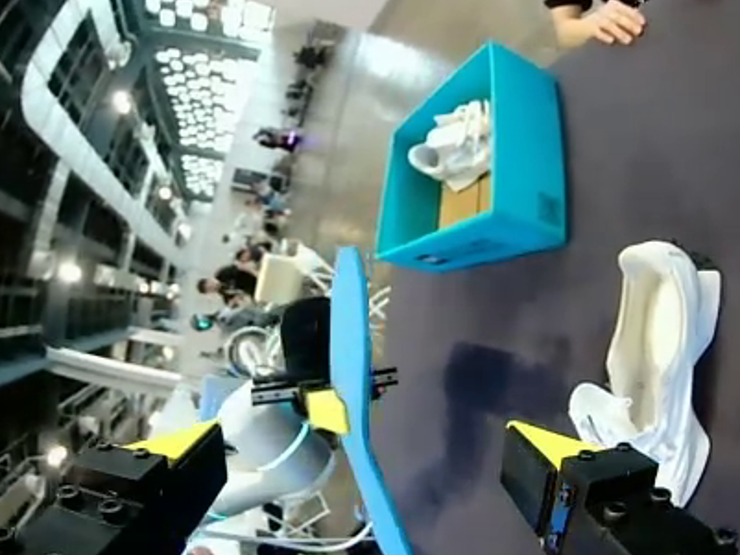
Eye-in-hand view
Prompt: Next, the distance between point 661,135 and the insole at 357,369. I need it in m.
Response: 0.444

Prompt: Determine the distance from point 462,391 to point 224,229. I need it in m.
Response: 7.135

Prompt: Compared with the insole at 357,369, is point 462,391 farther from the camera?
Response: yes

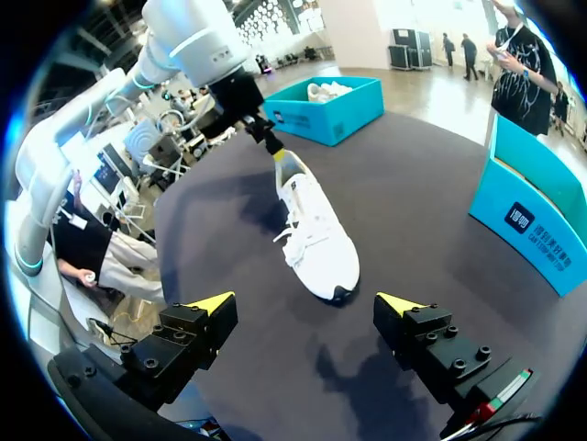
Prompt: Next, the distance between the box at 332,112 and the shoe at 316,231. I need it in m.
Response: 0.366

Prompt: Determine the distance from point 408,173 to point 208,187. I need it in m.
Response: 0.629

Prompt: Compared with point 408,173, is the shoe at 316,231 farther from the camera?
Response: no

